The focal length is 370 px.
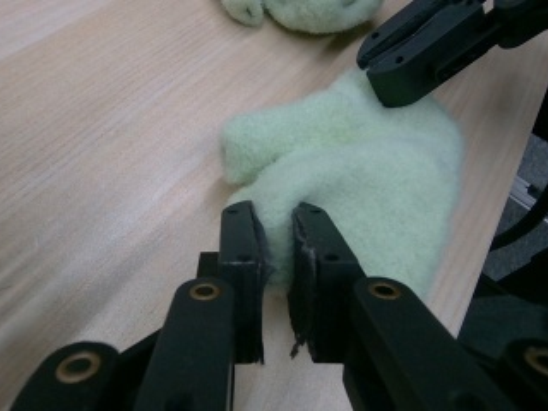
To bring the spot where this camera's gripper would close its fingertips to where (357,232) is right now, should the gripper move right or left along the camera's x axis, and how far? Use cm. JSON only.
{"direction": "right", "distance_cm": 2.2}

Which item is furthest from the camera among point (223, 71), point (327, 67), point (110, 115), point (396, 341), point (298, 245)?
point (327, 67)

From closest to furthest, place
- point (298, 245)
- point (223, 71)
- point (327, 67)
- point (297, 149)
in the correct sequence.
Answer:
point (298, 245)
point (297, 149)
point (223, 71)
point (327, 67)

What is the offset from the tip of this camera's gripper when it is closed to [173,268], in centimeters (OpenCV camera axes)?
(-3.1, 1.2, 0.1)

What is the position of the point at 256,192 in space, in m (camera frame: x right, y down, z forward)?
(-0.005, -0.003, 0.101)

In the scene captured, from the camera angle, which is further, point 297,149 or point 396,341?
point 297,149

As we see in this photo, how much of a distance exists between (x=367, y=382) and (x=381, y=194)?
52 millimetres

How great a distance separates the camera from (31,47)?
0.440 feet

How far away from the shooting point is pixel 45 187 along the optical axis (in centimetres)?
11.3

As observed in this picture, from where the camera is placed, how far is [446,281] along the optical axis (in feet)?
0.47

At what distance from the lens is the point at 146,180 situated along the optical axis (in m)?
0.12

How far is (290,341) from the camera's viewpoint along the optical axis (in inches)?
4.58

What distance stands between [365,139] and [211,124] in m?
0.06

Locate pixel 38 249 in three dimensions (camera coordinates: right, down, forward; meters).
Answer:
(-0.070, 0.013, 0.105)

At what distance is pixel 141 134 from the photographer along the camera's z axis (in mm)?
132

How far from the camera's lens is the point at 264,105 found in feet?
0.51

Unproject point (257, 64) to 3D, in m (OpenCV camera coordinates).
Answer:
(-0.008, -0.063, 0.166)

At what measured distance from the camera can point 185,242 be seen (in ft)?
0.39

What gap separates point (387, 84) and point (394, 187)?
4.6cm

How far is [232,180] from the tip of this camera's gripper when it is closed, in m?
0.03

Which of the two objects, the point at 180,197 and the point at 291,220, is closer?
the point at 291,220

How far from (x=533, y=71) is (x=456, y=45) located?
0.13 m

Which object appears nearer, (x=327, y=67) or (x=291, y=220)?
(x=291, y=220)

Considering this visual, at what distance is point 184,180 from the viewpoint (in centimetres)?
13.0

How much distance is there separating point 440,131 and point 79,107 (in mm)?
130

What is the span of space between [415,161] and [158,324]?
0.288 feet

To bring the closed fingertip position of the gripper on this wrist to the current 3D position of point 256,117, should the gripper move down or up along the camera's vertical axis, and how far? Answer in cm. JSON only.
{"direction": "up", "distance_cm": 3.3}
